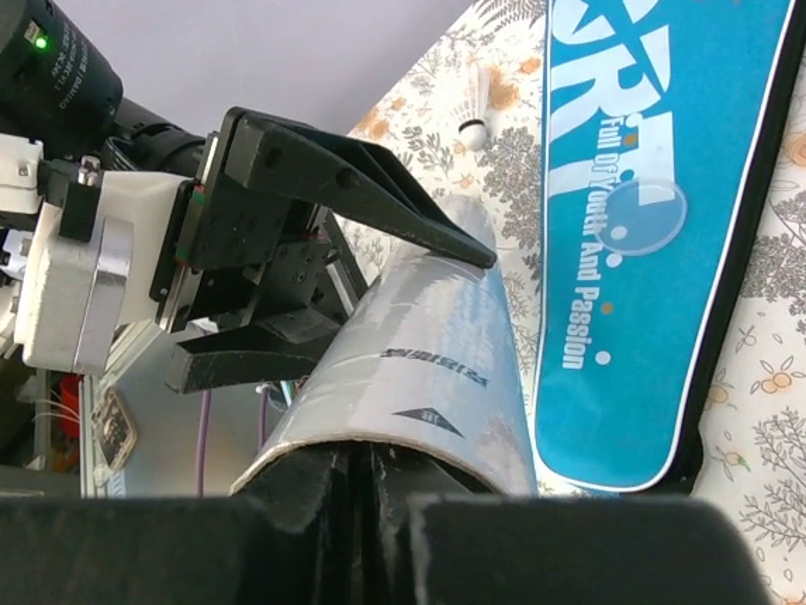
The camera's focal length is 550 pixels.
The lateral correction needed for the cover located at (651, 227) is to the right.
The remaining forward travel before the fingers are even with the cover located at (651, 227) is 241mm.
